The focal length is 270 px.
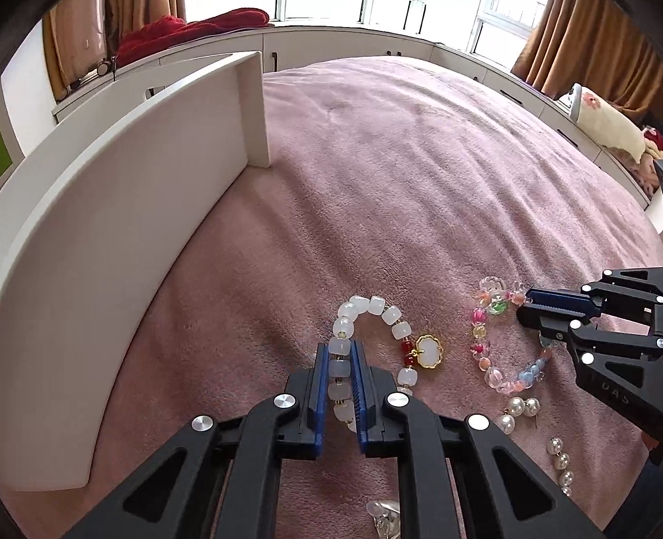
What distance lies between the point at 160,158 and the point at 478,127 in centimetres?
36.4

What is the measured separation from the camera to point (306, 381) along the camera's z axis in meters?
0.090

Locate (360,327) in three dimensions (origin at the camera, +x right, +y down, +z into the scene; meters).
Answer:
(0.015, 0.030, 0.135)

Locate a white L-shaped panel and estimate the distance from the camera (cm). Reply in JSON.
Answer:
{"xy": [130, 212], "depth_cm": 9.6}

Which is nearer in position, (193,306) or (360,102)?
(193,306)

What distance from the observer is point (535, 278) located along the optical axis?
159 mm

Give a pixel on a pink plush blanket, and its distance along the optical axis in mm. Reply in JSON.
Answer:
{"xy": [417, 181], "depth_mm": 200}

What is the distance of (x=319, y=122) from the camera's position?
243mm

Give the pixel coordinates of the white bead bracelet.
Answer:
[387,314]

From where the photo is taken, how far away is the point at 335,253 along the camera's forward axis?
0.517 ft

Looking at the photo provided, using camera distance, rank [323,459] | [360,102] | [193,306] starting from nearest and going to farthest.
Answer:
1. [323,459]
2. [193,306]
3. [360,102]

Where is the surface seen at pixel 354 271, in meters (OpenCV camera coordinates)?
(0.013, 0.001, 0.152)

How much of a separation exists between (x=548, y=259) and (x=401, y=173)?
0.487 feet

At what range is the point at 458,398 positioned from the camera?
4.52 inches

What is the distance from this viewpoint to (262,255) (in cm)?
15.5

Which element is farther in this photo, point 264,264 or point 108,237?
point 264,264

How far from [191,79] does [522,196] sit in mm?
288

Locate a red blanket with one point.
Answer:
(189,26)

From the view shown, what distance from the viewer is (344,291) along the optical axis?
5.72 inches

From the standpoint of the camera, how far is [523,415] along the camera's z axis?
0.349 feet
